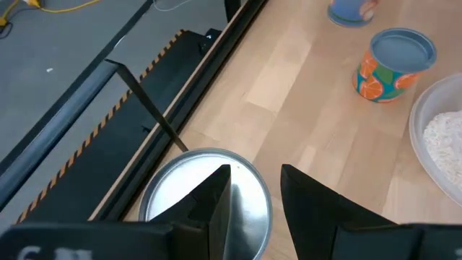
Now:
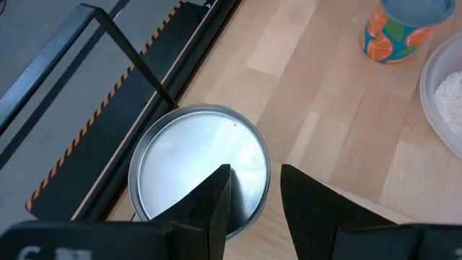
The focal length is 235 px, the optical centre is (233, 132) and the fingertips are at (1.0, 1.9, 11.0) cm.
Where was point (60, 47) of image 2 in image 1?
[81, 103]
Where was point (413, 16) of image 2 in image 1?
[400, 63]
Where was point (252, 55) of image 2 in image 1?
[252, 90]
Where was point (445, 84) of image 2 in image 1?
[433, 124]
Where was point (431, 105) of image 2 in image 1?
[420, 143]
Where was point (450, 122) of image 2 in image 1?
[439, 160]
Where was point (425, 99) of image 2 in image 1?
[414, 137]
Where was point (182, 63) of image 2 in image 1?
[186, 95]
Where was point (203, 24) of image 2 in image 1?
[208, 59]
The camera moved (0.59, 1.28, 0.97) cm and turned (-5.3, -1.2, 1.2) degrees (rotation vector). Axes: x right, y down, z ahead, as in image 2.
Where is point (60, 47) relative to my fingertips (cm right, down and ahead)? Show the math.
Match in image 1: (81, 103)
Lens distortion: small
With the camera's turn undone = (81, 103) rotated by (5.3, 1.2, -1.2) degrees = (85, 84)
Parallax in y = 84 - 47 = 37 px
Pixels from centre = 84 - 132 = -48 px
Depth = (focal length · move down - pixels from centre · move ahead) / parallax = (235 · 1.28 - (-48) · 0.97) / 37 = (300.8 - (-46.56)) / 37 = 347.36 / 37 = 9.4 cm
Right of the camera = (x - centre x) · depth / focal length = (60 - 233) · 9.4 / 235 = -6.9 cm
Down from the camera = (y - centre y) · depth / focal length = (47 - 132) · 9.4 / 235 = -3.4 cm
Offset = (right, down, depth) - fingertips = (-6.9, -3.4, 9.4) - (1.0, 1.9, 11.0) = (-7.9, -5.3, -1.6) cm
Is that point where the fingertips would close? no
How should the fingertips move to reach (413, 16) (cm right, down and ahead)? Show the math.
Match in image 1: (400, 63)
Lens distortion: small
With the camera's turn undone = (400, 63) rotated by (5.3, 1.2, -1.2) degrees = (412, 34)
Parallax in y = 34 - 16 = 18 px
Pixels from centre = 34 - 132 = -98 px
Depth = (focal length · move down - pixels from centre · move ahead) / parallax = (235 · 1.28 - (-98) · 0.97) / 18 = (300.8 - (-95.06)) / 18 = 395.86 / 18 = 22.0 cm
Right of the camera ≈ 17.1 cm
Down from the camera ≈ -10.9 cm
Offset = (right, down, depth) - fingertips = (17.1, -10.9, 22.0) - (1.0, 1.9, 11.0) = (16.1, -12.8, 11.0) cm
Is that point where the fingertips would close? no
